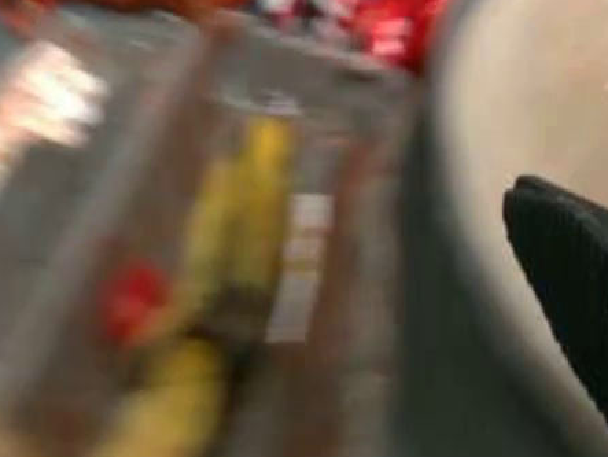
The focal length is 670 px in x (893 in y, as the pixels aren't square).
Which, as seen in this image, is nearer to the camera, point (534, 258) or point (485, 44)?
point (534, 258)

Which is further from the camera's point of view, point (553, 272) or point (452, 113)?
point (452, 113)

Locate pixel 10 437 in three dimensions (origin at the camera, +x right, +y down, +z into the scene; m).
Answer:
(-0.084, 0.045, 0.182)

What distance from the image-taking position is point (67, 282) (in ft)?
0.677

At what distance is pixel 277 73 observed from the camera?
0.952 feet

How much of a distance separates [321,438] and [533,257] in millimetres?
83

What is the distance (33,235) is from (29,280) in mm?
16

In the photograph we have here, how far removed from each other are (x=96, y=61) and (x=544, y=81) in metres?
0.184

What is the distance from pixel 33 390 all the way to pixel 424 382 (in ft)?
0.417

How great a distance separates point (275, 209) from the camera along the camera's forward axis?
240 mm

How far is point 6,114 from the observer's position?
252 millimetres

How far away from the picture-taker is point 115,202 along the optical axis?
0.228m

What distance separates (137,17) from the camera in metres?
0.346

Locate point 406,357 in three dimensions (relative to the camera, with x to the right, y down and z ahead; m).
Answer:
(0.033, 0.033, 0.240)

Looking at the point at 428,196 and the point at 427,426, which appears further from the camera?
the point at 428,196

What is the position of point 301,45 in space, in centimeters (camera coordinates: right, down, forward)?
(-0.3, -6.0, 29.4)

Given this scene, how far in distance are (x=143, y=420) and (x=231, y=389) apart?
0.093 ft

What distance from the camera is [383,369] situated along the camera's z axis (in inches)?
9.25

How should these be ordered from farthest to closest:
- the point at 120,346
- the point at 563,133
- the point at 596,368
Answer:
the point at 563,133, the point at 120,346, the point at 596,368

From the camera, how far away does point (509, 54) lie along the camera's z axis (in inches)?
10.19

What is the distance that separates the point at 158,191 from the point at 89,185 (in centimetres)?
2.6

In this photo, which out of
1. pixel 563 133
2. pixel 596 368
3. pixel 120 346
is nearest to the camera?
pixel 596 368

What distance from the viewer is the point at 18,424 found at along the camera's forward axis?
18.4 cm
